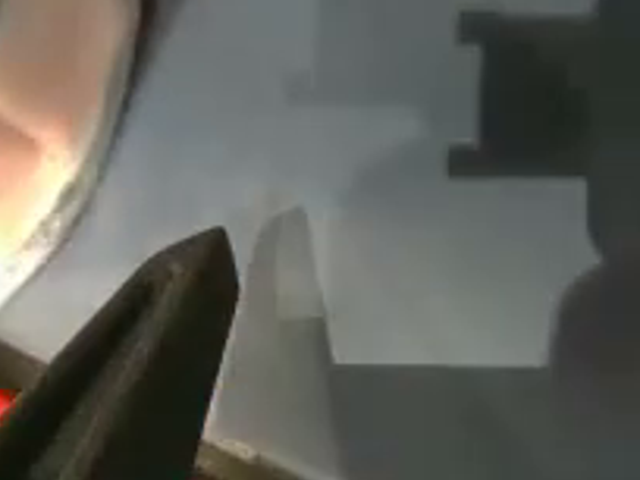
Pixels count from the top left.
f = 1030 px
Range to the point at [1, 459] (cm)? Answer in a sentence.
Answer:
The point at [1, 459] lies at roughly 9.1 centimeters from the camera.
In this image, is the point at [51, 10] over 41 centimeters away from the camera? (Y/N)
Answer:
N
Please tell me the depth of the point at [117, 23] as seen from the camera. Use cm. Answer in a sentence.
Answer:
The distance between the lens and the point at [117, 23] is 19.1 centimeters.
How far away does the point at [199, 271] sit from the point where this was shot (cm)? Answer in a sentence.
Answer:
From the lens, the point at [199, 271] is about 11.8 centimeters away.
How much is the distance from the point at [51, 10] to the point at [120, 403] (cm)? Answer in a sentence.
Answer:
The point at [120, 403] lies at a distance from the point at [51, 10] of about 9.4 centimeters.
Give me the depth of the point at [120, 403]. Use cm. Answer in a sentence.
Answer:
The distance from the camera to the point at [120, 403] is 9.6 centimeters.
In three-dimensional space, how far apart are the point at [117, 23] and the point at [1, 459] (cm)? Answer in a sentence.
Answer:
The distance separating the point at [117, 23] and the point at [1, 459] is roughly 11.4 centimeters.
